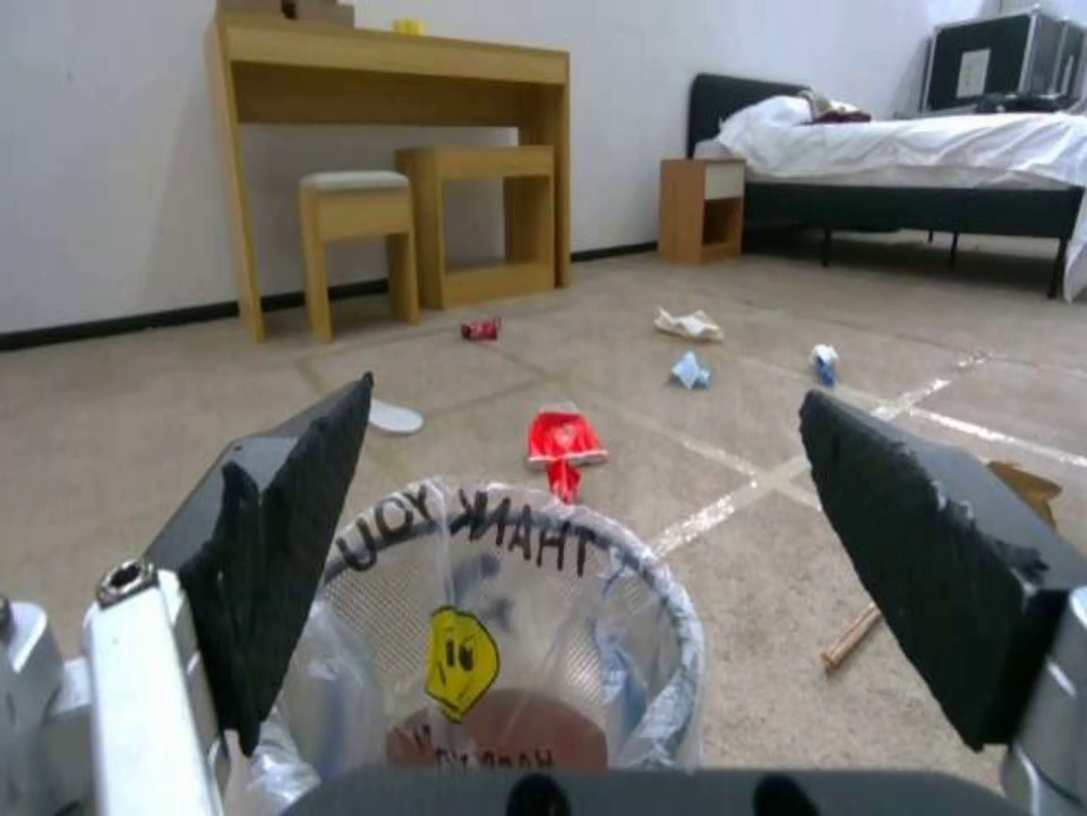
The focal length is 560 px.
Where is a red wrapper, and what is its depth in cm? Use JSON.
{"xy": [481, 330], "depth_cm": 187.5}
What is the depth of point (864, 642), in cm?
69.9
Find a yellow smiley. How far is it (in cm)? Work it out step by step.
Location: (462, 672)
Edges: (429, 662), (499, 668)
Span in pixels = √((499 − 429)² + (668 − 662)²) = 70 px
Real span ≈ 5.1 cm
Depth = focal length × real span ÷ span in pixels = 560 × 5.1 ÷ 70 = 40.8 cm
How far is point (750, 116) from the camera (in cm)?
333.7
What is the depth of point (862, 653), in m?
0.684
